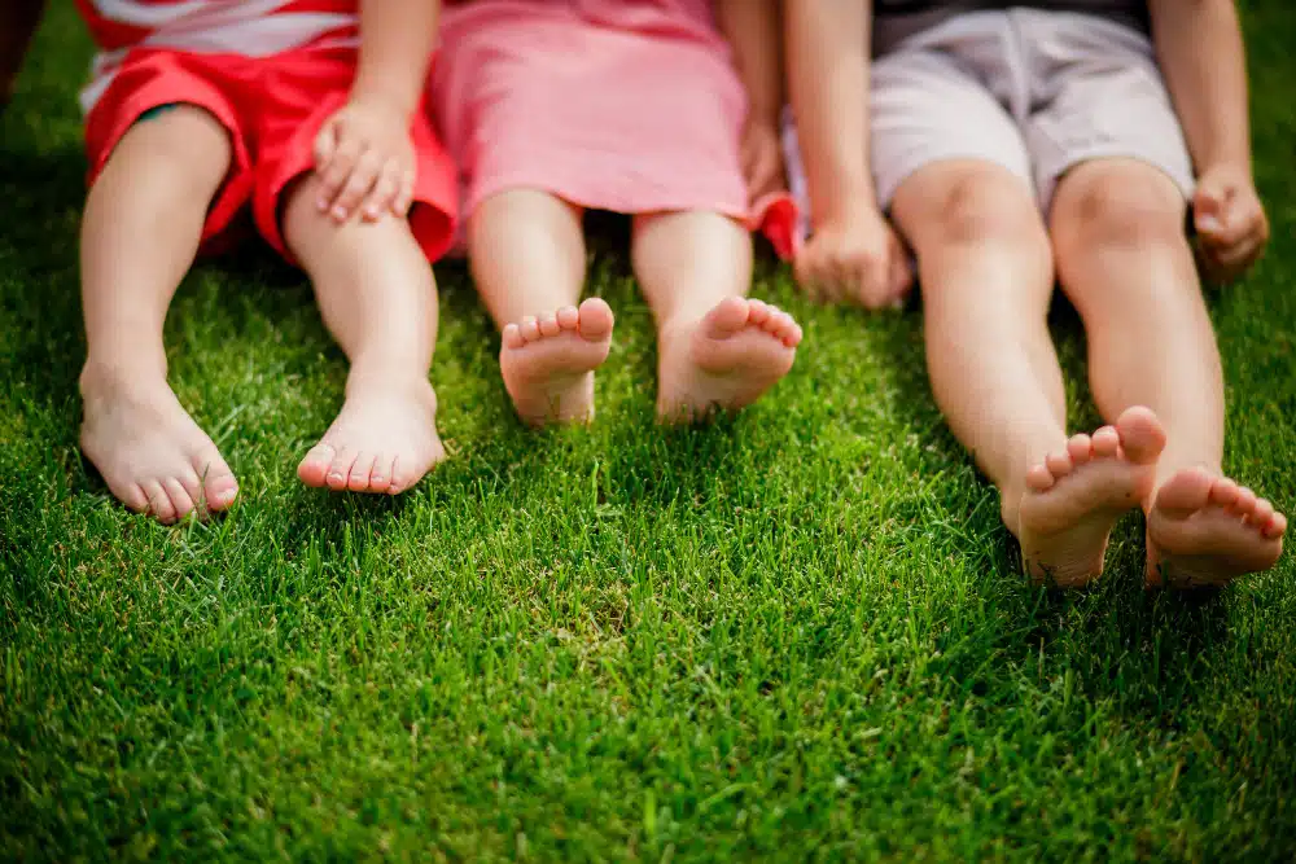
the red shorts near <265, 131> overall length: 0.32 meters
